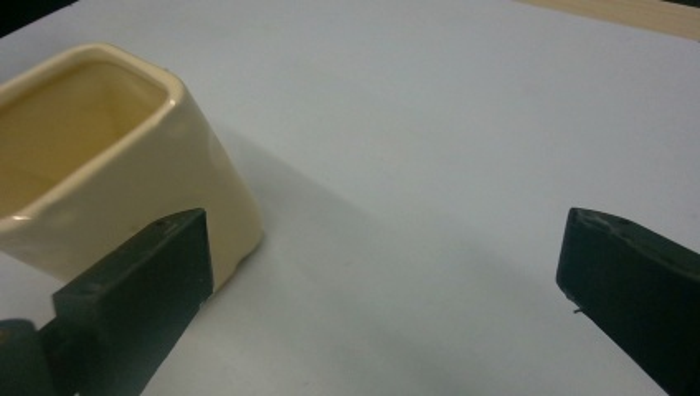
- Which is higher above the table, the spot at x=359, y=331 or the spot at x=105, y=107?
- The spot at x=105, y=107
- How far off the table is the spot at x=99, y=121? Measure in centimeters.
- About 8.3 centimetres
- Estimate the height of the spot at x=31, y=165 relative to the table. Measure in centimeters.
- About 8.0 centimetres
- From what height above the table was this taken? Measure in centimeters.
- About 18.7 centimetres
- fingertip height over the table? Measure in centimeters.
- About 9.2 centimetres
